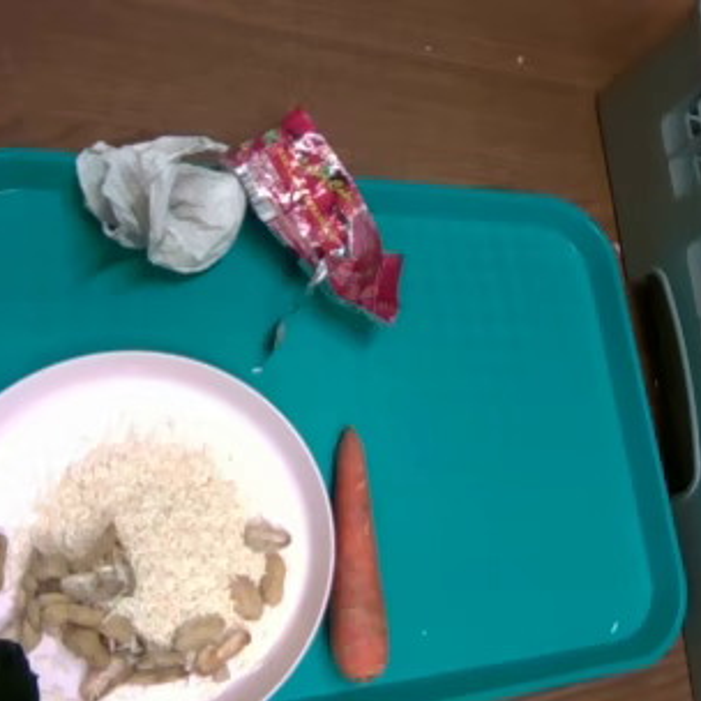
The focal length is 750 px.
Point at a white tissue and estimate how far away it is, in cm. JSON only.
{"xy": [164, 204], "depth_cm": 35.9}
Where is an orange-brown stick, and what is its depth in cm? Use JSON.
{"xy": [358, 612], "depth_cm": 37.2}
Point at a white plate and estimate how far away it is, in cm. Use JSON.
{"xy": [35, 427], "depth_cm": 35.0}
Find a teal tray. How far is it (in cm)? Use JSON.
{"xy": [487, 393], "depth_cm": 46.1}
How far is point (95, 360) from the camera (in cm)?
35.9
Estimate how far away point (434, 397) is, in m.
0.45
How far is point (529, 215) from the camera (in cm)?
50.2
